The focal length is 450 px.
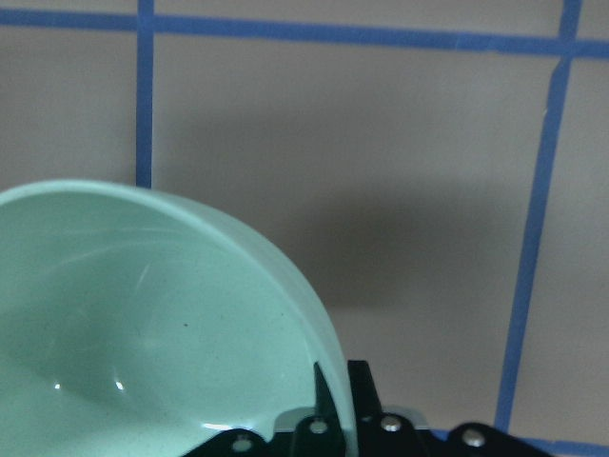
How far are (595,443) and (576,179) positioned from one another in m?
0.171

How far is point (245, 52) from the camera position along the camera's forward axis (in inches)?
10.08

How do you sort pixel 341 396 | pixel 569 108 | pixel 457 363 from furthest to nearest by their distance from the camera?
pixel 457 363, pixel 569 108, pixel 341 396

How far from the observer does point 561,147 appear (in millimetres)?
253

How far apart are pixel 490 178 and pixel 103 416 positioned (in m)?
0.230

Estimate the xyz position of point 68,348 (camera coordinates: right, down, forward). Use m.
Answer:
(-0.103, 0.052, 0.188)

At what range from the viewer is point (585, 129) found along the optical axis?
0.249 metres

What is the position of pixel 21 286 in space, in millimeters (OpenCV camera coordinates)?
(-114, 23, 173)

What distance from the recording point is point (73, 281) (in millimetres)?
183

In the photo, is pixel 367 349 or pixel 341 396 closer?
pixel 341 396

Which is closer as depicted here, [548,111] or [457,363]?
[548,111]

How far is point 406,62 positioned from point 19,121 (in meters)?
0.235

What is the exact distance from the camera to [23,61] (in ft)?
0.866

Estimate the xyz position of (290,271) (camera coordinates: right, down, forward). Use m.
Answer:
(-0.008, 0.017, 0.174)

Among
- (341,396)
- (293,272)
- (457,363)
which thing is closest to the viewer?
(341,396)

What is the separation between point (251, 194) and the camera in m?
0.271

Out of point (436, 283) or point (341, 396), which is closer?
point (341, 396)

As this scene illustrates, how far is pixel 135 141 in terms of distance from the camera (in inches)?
10.66

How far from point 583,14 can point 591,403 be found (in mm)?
230

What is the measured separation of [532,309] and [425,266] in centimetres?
7.1

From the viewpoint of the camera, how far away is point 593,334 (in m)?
0.270

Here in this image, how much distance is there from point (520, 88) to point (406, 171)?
0.250ft

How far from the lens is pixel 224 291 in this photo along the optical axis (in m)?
0.185
